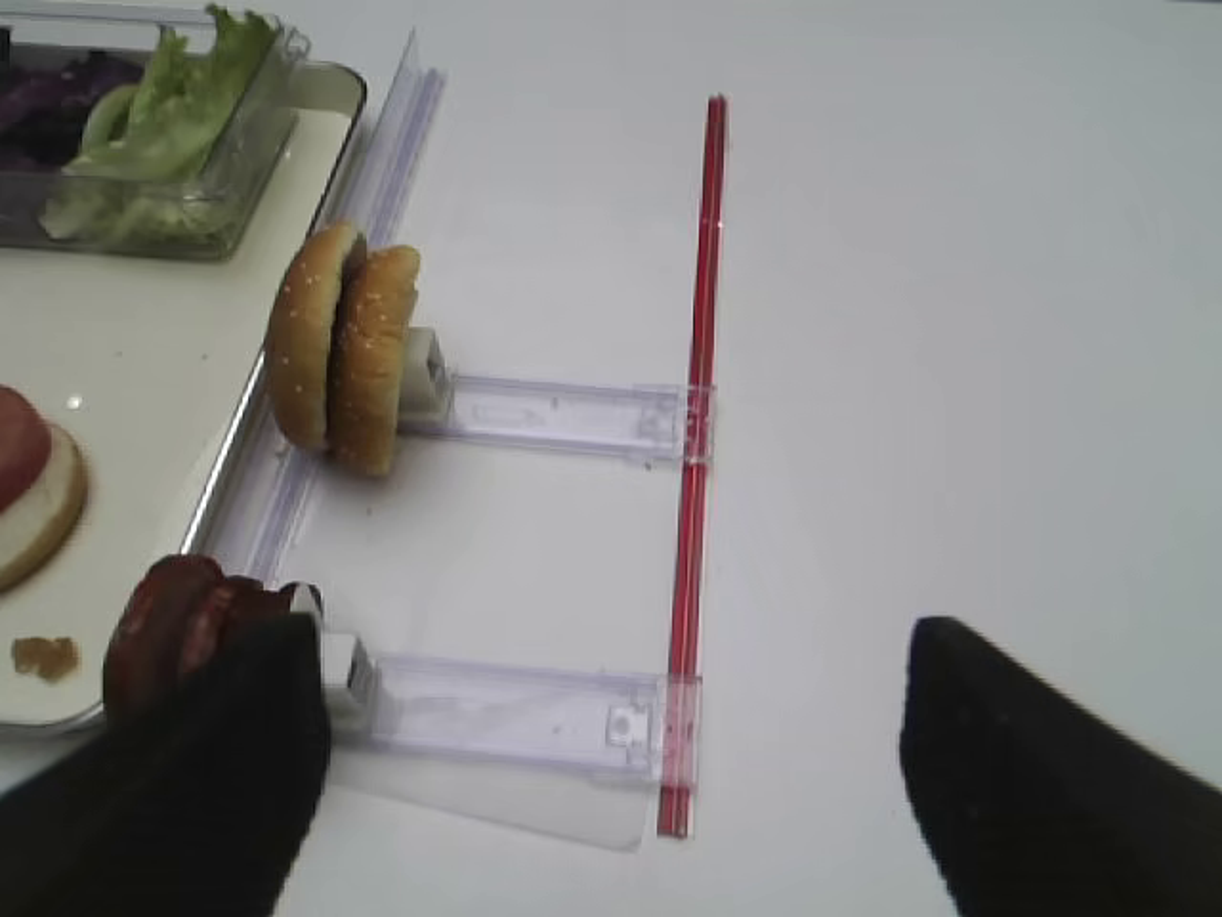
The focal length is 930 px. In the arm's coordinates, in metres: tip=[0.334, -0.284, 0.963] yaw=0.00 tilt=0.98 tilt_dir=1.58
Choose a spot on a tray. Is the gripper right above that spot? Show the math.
Tray: pixel (134, 352)
Where the gripper would land: below the image
Gap right in the image ≈ -0.216 m
Gap up in the image ≈ 0.225 m
Image right, in the arm's axes = (cos(yaw), sin(yaw)) = (cos(0.00), sin(0.00)) = (1.000, 0.000)
Image up, in the arm's axes = (-sin(yaw), cos(yaw)) = (0.000, 1.000)
Move = gap right * image right + gap up * image up = -0.216 * (1.000, 0.000) + 0.225 * (0.000, 1.000) = (-0.216, 0.225) m
Target = tip + move = (0.334, -0.284) + (-0.216, 0.225) = (0.118, -0.059) m
Length of the move = sqrt((-0.216)^2 + 0.225^2) = 0.312 m
Lined up (within 0.02 m)? 0.312 >= 0.02, so no
